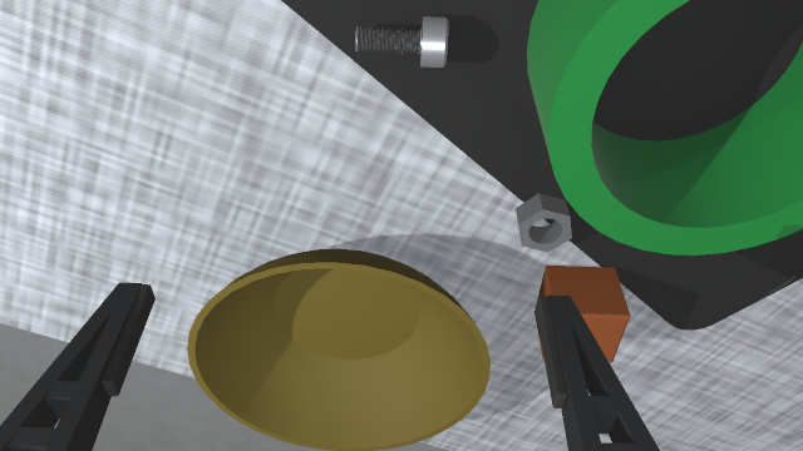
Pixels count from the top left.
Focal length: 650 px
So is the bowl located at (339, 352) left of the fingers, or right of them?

left

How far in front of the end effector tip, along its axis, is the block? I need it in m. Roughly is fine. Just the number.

0.07

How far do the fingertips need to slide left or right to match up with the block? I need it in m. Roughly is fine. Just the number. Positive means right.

0.09

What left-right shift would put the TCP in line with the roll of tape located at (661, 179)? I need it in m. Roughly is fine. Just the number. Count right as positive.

0.10

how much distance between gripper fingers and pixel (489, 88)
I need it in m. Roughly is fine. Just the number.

0.11

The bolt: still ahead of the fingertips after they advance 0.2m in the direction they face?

No.

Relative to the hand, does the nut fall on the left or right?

right

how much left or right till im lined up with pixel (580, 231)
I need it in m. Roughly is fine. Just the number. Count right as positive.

0.08

